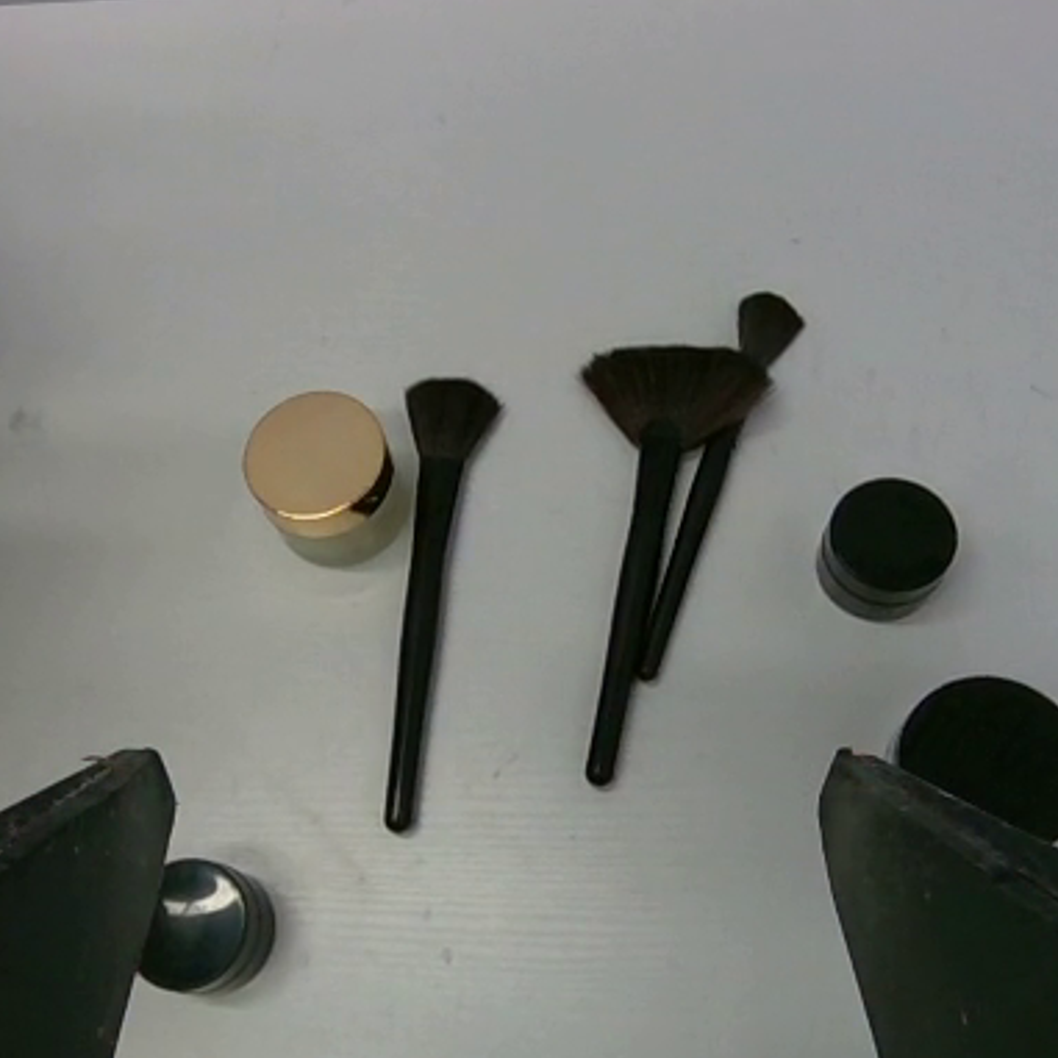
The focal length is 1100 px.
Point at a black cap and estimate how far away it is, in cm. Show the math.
Pixel: (889, 545)
Edges: (853, 614), (917, 485)
Size in pixels = √((917 - 853)² + (614 - 485)²) = 144 px
Physical size ≈ 5.2 cm
Depth = focal length × physical size / size in pixels = 1100 × 5.2 / 144 = 39.7 cm
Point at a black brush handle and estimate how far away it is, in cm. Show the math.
Pixel: (659, 448)
Edges: (604, 783), (663, 433)
Size in pixels = √((663 - 604)² + (783 - 433)²) = 355 px
Physical size ≈ 14.3 cm
Depth = focal length × physical size / size in pixels = 1100 × 14.3 / 355 = 44.3 cm
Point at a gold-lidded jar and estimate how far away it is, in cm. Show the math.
Pixel: (320, 476)
Edges: (296, 399), (350, 562)
Size in pixels = √((350 - 296)² + (562 - 399)²) = 172 px
Physical size ≈ 6.7 cm
Depth = focal length × physical size / size in pixels = 1100 × 6.7 / 172 = 42.8 cm
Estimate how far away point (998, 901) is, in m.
0.096
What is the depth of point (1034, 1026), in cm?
9.0
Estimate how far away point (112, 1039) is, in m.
0.130
